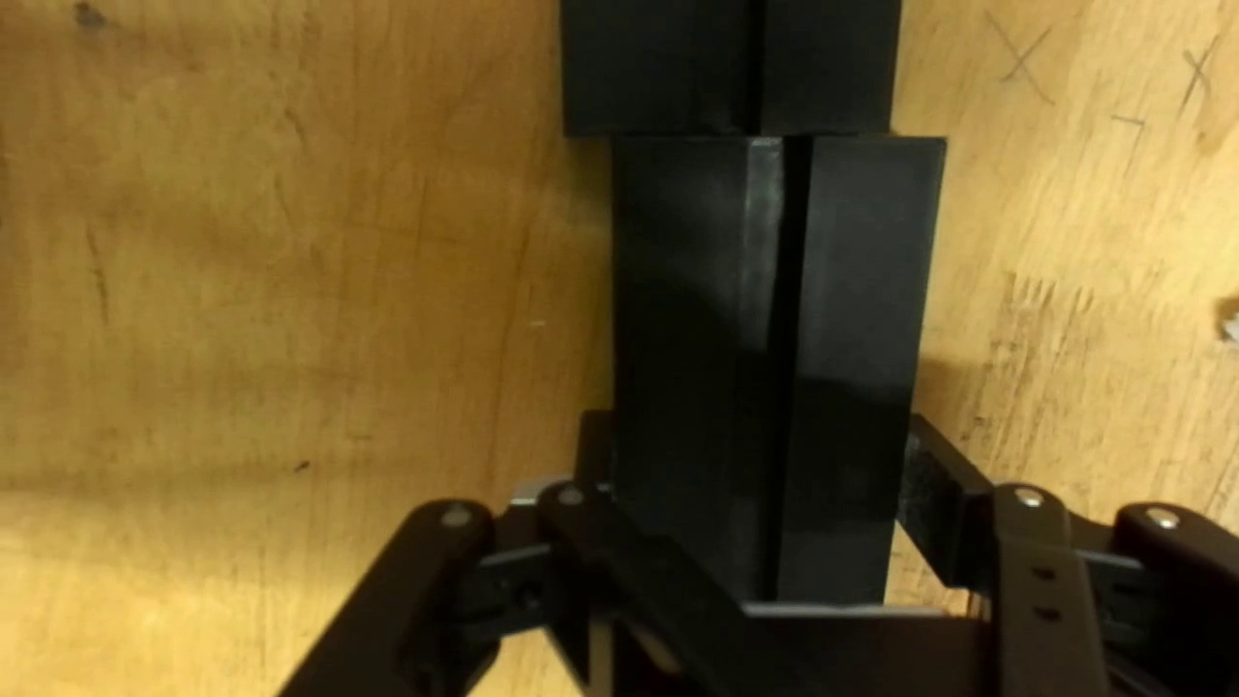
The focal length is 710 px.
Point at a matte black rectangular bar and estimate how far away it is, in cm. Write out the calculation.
Position in the image: (875, 177)
Edge pixels: (796, 363), (915, 375)
Apparent span = √((915 - 796)² + (375 - 363)²) = 120 px
Actual span ≈ 2.4 cm
Depth = focal length · actual span / apparent span = 710 · 2.4 / 120 = 14.2 cm
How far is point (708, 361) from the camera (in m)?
0.139
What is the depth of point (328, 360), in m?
0.161
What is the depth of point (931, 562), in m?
0.140
